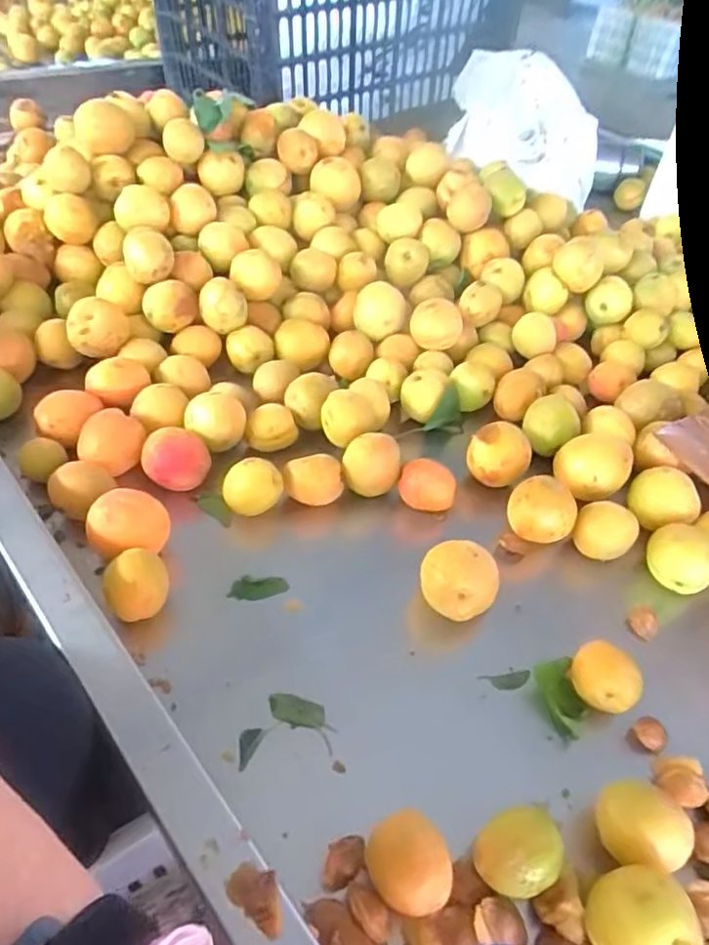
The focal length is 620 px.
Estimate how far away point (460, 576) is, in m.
0.382
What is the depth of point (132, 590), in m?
0.364
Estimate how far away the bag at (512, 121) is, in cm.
86.1
